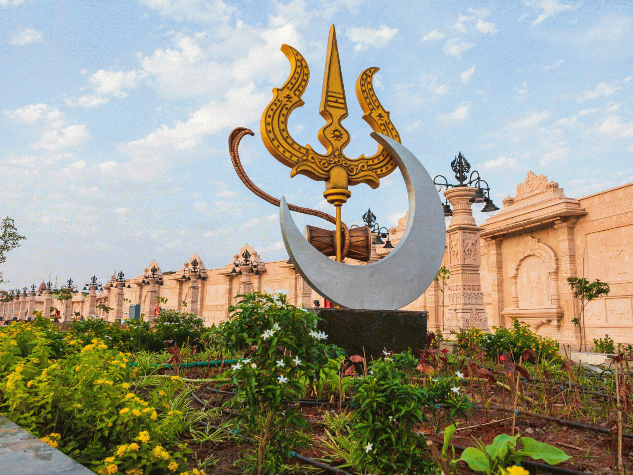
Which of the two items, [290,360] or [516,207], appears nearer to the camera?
[290,360]

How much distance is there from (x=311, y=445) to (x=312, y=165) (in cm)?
340

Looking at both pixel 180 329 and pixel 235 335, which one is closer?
pixel 235 335

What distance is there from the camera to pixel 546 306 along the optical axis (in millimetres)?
14059

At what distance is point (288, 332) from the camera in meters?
2.28

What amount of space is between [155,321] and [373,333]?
6318 millimetres

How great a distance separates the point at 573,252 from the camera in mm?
13553

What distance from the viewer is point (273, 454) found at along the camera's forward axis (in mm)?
2256

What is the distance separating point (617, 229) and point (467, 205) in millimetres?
5755

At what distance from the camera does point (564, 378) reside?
4.81 meters

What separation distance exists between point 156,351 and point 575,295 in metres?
9.52

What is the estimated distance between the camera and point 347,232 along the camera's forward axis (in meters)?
5.33

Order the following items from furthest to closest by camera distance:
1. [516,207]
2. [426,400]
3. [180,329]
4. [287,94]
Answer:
[516,207], [180,329], [287,94], [426,400]

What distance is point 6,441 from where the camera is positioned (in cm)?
215

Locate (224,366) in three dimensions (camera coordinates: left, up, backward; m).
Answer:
(1.14, -1.60, -5.39)

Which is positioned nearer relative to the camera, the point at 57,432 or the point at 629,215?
the point at 57,432

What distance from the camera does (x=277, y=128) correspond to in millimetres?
5223

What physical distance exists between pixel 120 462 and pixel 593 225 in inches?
572

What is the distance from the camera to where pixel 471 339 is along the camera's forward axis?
5676 mm

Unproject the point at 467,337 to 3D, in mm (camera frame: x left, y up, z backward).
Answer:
(-2509, -1663, -7179)

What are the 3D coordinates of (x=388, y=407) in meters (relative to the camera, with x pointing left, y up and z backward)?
(-0.35, -0.82, -2.08)

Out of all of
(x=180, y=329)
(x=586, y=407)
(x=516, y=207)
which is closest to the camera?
(x=586, y=407)

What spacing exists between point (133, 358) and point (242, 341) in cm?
311
